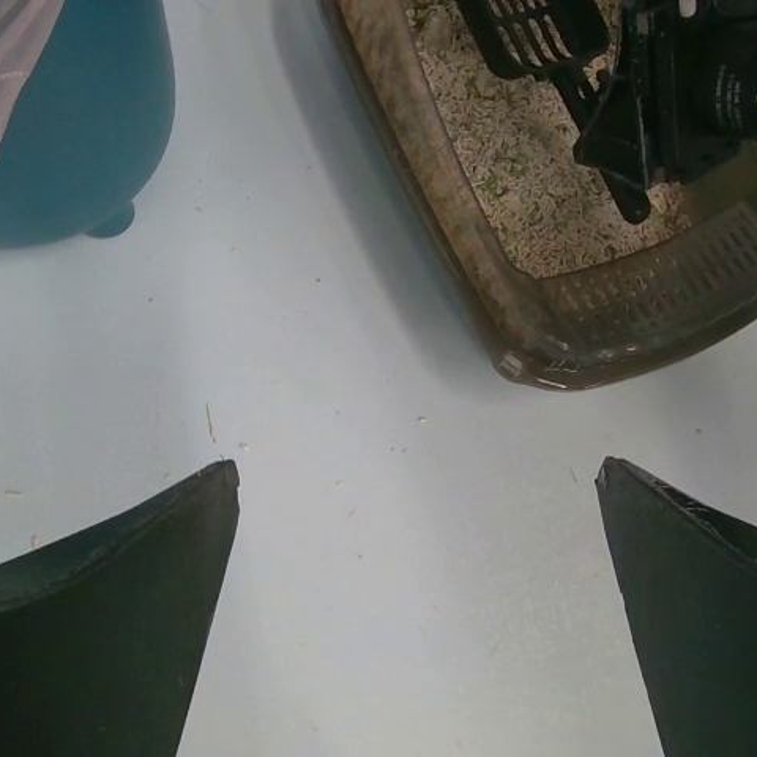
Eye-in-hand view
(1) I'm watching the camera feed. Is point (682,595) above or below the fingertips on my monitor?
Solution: below
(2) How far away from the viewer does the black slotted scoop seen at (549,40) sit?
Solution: 37.3 cm
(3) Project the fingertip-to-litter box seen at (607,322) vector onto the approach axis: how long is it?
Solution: 18.2 cm
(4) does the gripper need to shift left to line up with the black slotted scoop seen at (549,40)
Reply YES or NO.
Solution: NO
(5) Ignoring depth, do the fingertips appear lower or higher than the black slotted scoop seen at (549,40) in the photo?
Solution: lower
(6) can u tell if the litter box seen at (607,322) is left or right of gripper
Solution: right
